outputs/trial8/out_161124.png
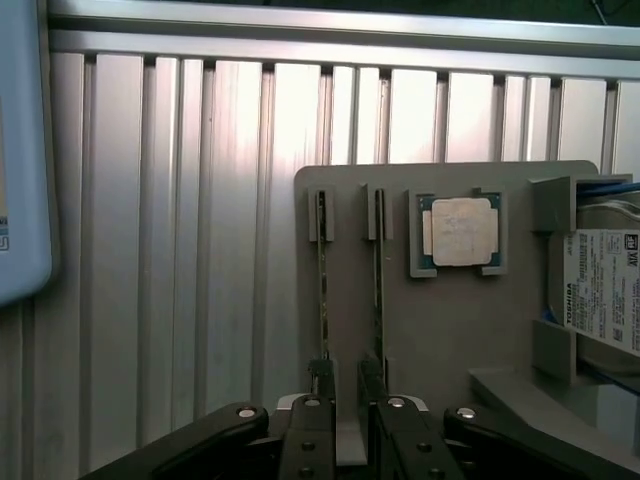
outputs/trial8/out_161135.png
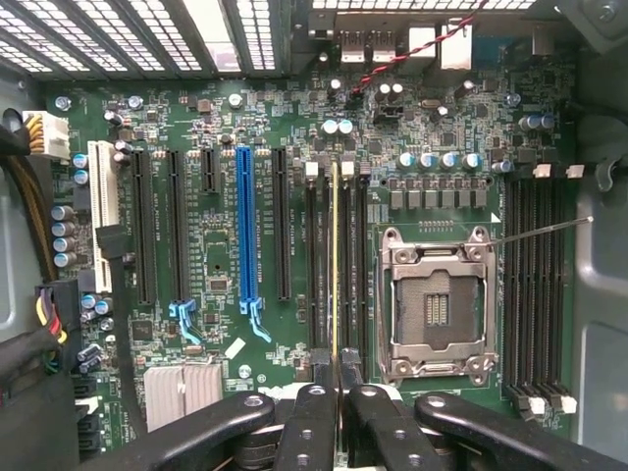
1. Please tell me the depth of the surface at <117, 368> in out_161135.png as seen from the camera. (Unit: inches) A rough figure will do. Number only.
9
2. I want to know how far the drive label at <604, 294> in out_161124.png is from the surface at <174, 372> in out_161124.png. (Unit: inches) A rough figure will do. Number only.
11
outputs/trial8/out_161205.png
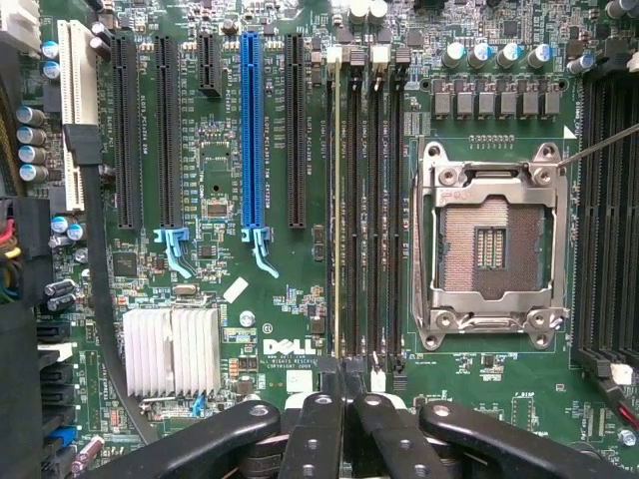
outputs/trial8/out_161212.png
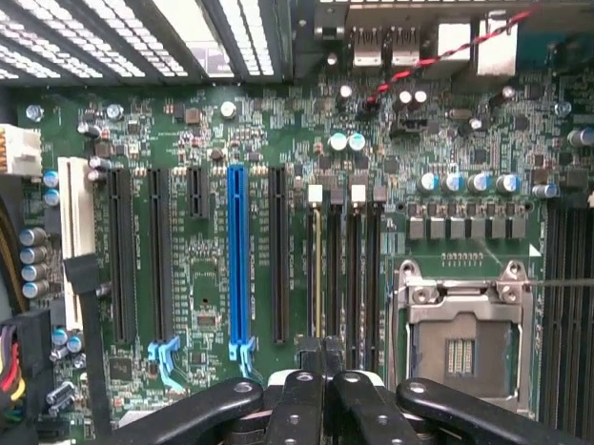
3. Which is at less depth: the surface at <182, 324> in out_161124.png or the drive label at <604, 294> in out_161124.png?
drive label at <604, 294> in out_161124.png
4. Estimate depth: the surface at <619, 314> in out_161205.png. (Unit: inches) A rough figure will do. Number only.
8
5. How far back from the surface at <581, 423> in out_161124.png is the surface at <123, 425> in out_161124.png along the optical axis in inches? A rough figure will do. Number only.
3
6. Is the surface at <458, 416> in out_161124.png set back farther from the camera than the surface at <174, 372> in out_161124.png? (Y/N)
N
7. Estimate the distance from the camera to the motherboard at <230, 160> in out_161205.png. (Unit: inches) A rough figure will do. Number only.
8
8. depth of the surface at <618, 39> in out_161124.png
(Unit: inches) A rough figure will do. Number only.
11
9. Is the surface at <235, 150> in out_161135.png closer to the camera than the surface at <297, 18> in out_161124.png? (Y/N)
Y
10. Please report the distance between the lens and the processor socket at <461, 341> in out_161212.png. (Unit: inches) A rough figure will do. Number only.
8
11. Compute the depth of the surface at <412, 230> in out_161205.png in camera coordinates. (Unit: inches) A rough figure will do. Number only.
8
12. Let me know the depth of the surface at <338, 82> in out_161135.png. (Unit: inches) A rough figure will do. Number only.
9
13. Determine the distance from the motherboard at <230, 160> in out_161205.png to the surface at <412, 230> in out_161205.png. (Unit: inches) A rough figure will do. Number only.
4
